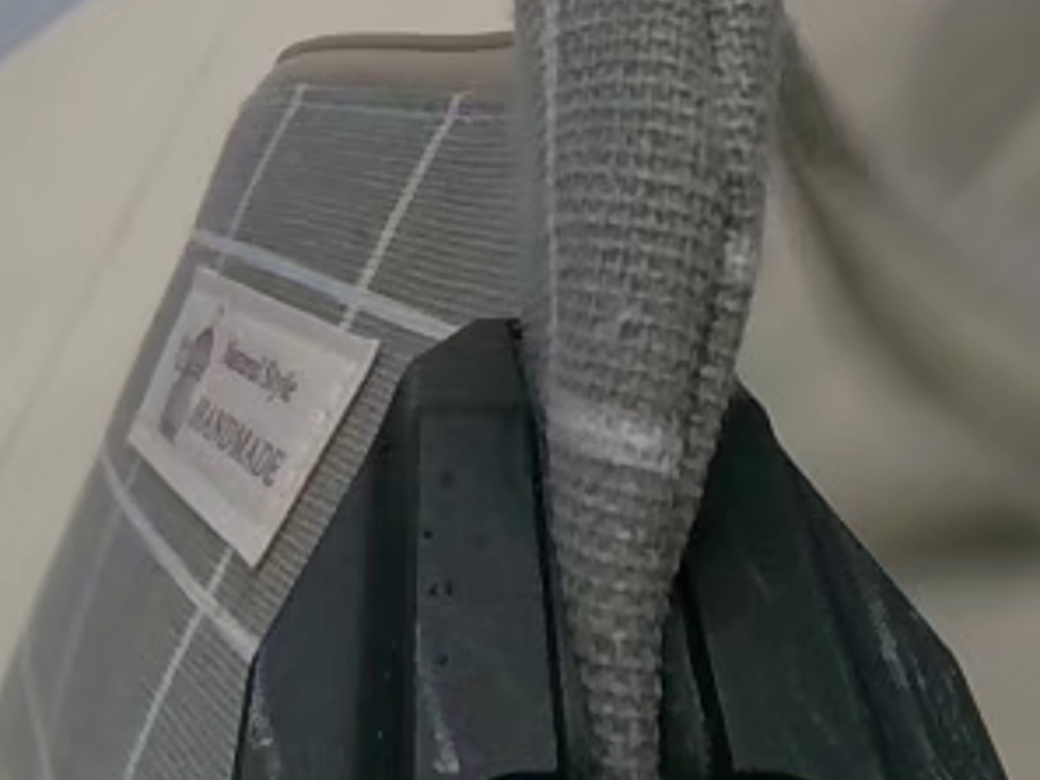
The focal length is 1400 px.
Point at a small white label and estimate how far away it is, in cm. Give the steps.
Location: (253, 383)
Opposite edges: (199, 512), (287, 310)
Size in pixels = √((287 - 199)² + (512 - 310)²) = 220 px
Real size ≈ 2.8 cm
Distance from the camera = focal length · real size / size in pixels = 1400 · 2.8 / 220 = 17.8 cm
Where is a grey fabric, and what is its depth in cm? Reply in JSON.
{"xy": [642, 15], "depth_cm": 7.2}
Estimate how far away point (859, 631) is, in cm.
6.5
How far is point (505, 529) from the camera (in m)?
0.068
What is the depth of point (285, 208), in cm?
17.9
